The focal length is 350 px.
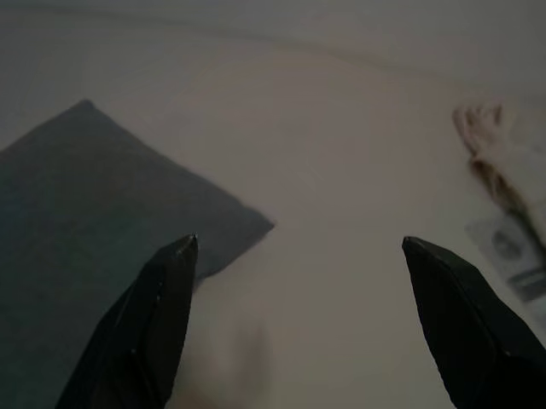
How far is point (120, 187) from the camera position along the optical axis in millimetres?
335

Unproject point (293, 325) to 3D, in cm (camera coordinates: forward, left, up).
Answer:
(36.6, -2.1, -13.4)

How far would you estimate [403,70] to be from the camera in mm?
840

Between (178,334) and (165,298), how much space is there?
1.4 cm

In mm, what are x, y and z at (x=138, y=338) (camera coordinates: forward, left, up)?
(68, 27, -28)

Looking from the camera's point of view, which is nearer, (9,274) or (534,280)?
(9,274)

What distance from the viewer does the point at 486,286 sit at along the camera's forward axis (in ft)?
0.262

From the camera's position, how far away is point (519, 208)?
0.550 metres

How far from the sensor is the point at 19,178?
0.321m

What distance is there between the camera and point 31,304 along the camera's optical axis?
0.836ft

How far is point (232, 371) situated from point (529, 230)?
1.659 feet

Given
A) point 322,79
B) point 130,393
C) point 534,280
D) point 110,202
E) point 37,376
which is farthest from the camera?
point 322,79

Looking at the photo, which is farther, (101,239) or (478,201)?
(478,201)

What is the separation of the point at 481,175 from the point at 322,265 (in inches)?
15.23

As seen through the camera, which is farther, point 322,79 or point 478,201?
point 322,79

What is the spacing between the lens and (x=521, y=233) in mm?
534

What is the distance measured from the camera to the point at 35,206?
1.001 ft

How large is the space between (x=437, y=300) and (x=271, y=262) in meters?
0.329

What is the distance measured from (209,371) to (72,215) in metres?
0.190

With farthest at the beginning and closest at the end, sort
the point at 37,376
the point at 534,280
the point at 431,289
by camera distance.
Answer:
the point at 534,280 > the point at 37,376 > the point at 431,289

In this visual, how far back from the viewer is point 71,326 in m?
0.252

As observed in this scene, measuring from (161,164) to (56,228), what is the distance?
0.116 meters

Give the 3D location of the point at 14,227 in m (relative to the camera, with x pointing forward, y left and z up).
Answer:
(0.288, 0.217, -0.024)
